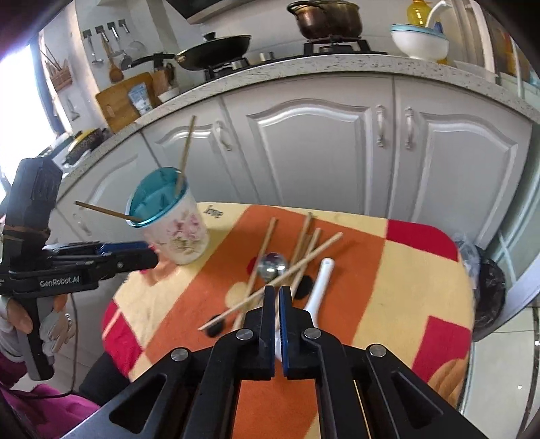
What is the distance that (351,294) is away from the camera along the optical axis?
9.46 inches

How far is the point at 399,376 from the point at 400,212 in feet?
2.027

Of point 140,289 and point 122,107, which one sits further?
point 122,107

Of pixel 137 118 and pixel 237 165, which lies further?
pixel 137 118

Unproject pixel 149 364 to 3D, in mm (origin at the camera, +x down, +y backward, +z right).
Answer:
(185, -229, -183)

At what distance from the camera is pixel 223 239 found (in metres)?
0.368

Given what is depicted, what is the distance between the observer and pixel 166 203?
1.135 ft

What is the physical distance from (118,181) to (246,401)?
32.60 inches

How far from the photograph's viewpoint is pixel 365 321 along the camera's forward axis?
0.212m

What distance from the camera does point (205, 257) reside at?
35.0 centimetres

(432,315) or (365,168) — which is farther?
(365,168)

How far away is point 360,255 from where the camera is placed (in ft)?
0.898

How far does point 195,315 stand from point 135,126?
0.781 metres

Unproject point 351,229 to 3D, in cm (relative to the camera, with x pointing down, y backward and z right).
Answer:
(-1.5, -30.7, 12.4)

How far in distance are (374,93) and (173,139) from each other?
671 mm

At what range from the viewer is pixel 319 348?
0.068 m

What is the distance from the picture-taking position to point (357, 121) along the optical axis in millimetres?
403

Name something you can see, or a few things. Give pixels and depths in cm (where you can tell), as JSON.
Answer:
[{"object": "black bin", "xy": [489, 297]}, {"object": "white spoon", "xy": [319, 283], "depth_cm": 25.6}]
